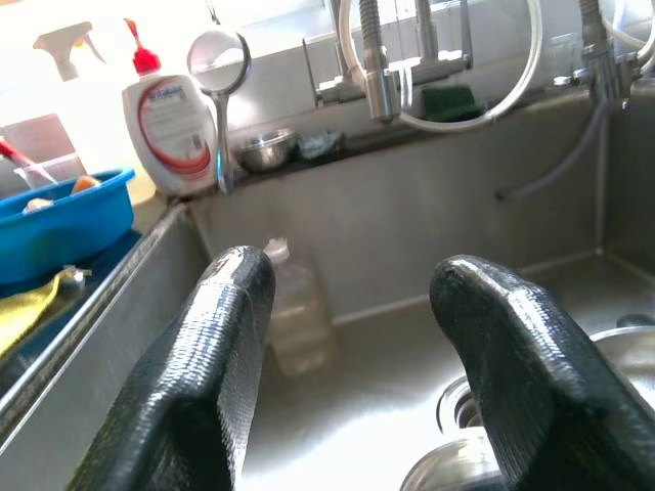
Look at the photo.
Let me know the depth of point (245, 207).
Answer: 0.509 m
How far is point (38, 348) from where the picture was taken?
Answer: 0.224 m
How far from point (38, 348) is point (179, 275)?
Answer: 0.189 m
In the actual world, point (245, 207) is how far from point (170, 294)?
Answer: 0.167 m
Measure how far point (326, 294) and point (93, 219) are from each other.
Answer: 0.312 m
